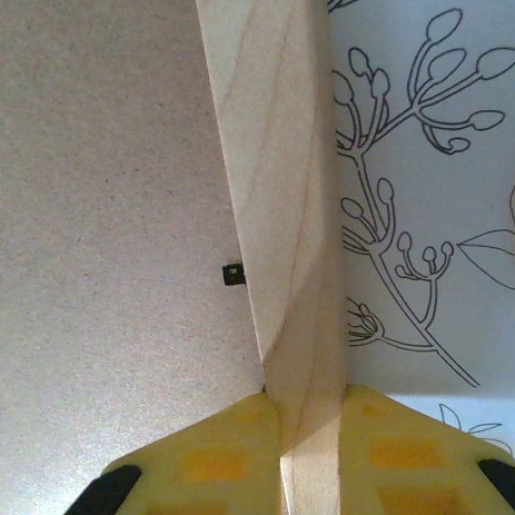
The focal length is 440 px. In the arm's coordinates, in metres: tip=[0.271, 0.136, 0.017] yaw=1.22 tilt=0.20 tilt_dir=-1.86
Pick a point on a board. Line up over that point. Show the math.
Board: pixel (281, 204)
Going straight down, the gripper lands at: (306, 413)
Gap right in the image ≈ -0.004 m
Gap up in the image ≈ 0.046 m
Image right, in the arm's axes = (cos(yaw), sin(yaw)) = (cos(1.22), sin(1.22)) = (0.344, 0.939)
Image up, in the arm's axes = (-sin(yaw), cos(yaw)) = (-0.939, 0.344)
Move = gap right × image right + gap up × image up = -0.004 × (0.344, 0.939) + 0.046 × (-0.939, 0.344) = (-0.045, 0.012) m
New position = tip + move = (0.271, 0.136) + (-0.045, 0.012) = (0.226, 0.148) m
Length of the move = √((-0.045)² + 0.012²) = 0.047 m
Lined up before the move (within 0.02 m)? 0.047 ≥ 0.02, so no
